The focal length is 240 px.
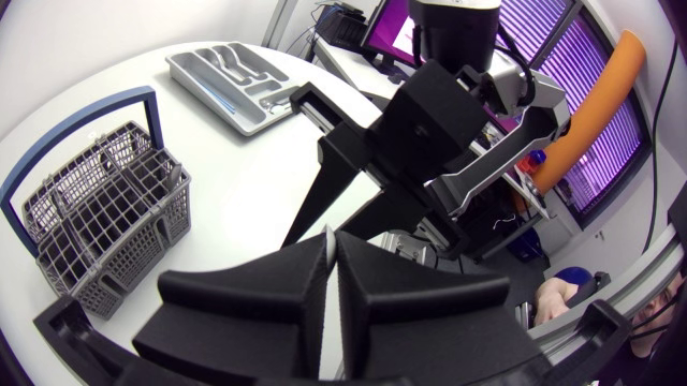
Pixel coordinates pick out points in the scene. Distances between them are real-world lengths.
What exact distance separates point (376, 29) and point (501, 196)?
1453mm

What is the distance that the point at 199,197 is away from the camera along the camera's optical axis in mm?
359

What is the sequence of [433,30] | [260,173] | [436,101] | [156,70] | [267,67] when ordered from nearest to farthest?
[436,101] → [433,30] → [260,173] → [156,70] → [267,67]

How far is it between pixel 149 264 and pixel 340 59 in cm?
118.0

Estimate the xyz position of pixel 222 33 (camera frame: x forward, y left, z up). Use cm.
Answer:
(87.0, 49.2, 63.0)

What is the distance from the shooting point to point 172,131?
415 millimetres

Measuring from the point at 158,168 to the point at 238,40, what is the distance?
3.455ft

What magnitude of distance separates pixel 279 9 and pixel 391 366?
41.00 inches

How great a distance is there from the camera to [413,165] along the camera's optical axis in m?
0.14

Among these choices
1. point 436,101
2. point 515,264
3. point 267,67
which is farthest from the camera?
point 515,264

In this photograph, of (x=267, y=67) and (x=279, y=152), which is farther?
(x=267, y=67)

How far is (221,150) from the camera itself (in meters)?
0.45

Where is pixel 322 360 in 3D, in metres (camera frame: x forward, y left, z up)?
(0.269, 0.015, -0.261)

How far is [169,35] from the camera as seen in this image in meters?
0.61

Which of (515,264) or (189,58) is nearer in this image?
(189,58)

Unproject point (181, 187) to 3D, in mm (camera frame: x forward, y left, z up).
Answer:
(234, 169, -14)

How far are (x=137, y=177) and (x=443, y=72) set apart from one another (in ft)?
1.00

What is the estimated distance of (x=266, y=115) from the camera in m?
0.52

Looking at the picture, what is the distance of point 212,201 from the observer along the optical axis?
1.206 feet

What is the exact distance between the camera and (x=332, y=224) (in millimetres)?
446

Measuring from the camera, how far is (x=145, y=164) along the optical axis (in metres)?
0.23

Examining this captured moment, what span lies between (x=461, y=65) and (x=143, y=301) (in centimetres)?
41.8

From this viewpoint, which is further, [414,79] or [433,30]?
[433,30]
